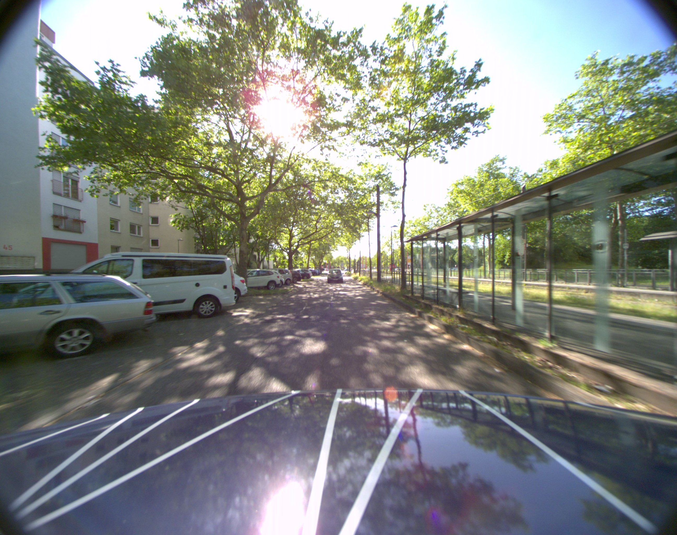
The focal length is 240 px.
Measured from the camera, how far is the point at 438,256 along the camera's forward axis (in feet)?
24.8

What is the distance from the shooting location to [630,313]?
297 inches

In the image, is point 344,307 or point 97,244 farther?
point 97,244

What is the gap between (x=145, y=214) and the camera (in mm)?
28557

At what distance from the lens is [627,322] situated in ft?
18.6

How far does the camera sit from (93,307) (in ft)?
15.3

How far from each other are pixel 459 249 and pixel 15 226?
69.9 ft

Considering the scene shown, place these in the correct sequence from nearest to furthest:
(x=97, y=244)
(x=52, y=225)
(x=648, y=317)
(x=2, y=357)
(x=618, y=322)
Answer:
(x=2, y=357) → (x=618, y=322) → (x=648, y=317) → (x=52, y=225) → (x=97, y=244)

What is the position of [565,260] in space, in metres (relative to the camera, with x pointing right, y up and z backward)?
(48.14, 2.04, -50.82)

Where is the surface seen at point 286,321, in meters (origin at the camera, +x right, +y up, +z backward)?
(-1.73, -1.68, -7.74)

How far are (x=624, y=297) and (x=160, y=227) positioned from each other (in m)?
40.0

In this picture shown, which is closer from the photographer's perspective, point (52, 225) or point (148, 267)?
point (148, 267)

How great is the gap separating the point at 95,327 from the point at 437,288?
821 centimetres

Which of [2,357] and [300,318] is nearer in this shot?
[2,357]

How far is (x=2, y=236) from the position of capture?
12.1 metres

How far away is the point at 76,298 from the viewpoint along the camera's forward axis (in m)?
4.27

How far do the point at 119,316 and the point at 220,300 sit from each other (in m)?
3.26

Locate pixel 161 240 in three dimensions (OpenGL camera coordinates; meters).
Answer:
(-22.05, 3.70, -29.32)

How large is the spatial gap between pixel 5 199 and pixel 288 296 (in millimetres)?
15128

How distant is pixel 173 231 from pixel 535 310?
115 feet

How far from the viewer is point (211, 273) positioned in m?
8.36

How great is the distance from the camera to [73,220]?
19.9m

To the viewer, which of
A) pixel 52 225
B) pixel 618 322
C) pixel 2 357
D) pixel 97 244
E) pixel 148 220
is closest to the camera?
pixel 2 357
